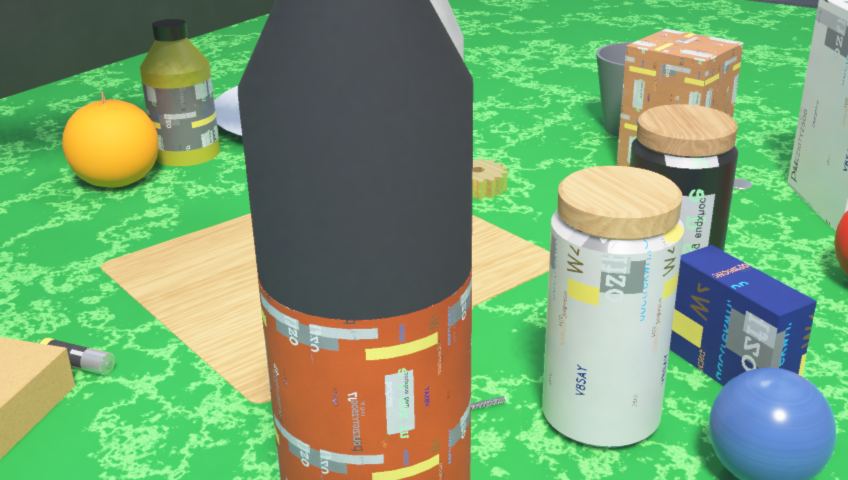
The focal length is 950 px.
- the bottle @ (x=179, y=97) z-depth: 34 inches
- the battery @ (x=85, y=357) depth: 23 inches
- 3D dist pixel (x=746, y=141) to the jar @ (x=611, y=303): 20 inches
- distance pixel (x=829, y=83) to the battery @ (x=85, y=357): 23 inches
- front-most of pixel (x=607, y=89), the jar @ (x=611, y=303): the jar @ (x=611, y=303)
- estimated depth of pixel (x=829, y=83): 29 inches
